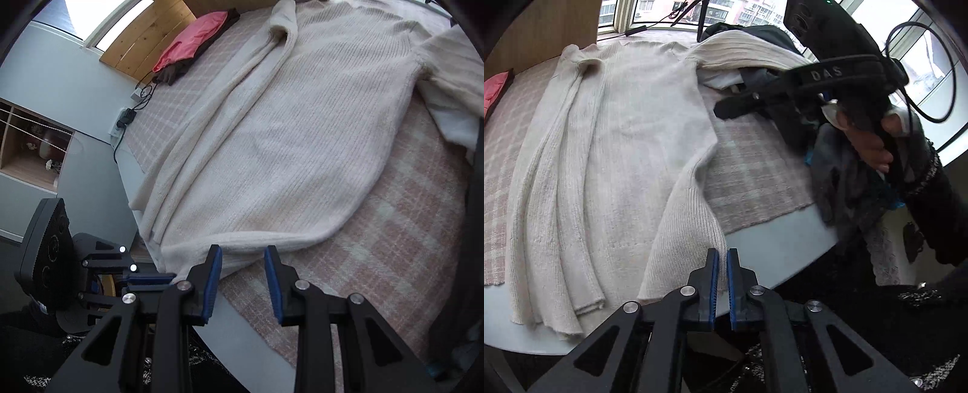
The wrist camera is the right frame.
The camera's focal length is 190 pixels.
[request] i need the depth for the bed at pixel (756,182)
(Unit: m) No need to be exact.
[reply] Looks like 0.23 m.
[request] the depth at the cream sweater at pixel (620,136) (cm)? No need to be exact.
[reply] That's 19 cm.
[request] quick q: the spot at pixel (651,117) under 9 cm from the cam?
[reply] Nope.
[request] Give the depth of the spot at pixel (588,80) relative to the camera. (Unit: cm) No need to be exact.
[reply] About 20 cm from the camera.
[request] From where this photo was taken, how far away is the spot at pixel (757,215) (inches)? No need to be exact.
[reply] Looks like 8 in.
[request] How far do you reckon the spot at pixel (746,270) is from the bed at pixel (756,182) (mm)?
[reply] Somewhere around 150 mm.
